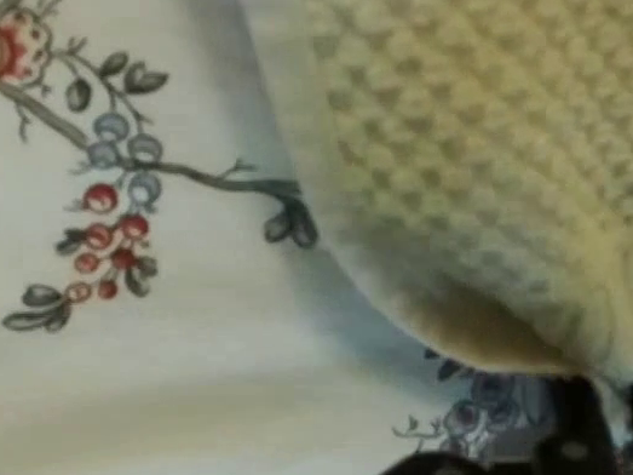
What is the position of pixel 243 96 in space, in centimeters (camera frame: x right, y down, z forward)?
(-1.1, -2.3, 15.1)

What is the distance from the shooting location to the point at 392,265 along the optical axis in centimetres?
14.2

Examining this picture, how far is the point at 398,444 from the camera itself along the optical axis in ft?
0.52

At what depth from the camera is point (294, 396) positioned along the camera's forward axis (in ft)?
0.51

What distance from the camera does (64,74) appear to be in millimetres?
146

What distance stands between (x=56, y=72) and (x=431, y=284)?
0.07 m

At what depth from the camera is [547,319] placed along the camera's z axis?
0.14m

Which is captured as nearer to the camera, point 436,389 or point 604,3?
point 604,3

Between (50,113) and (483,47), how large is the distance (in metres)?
0.07

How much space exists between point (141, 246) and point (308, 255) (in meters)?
0.03

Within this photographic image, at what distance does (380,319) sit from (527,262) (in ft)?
0.10

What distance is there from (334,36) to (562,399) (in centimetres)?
6.7

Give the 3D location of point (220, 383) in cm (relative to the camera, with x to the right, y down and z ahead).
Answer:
(-1.6, 2.5, 15.2)

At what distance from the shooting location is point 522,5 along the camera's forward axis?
0.13 metres

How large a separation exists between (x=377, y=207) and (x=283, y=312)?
2.8 centimetres

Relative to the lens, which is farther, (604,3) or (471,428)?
(471,428)

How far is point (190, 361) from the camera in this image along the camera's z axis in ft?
0.50

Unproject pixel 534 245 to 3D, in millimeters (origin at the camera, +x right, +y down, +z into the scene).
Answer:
(34, 1, 135)

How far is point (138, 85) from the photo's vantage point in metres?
0.15

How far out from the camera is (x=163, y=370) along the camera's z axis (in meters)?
0.15
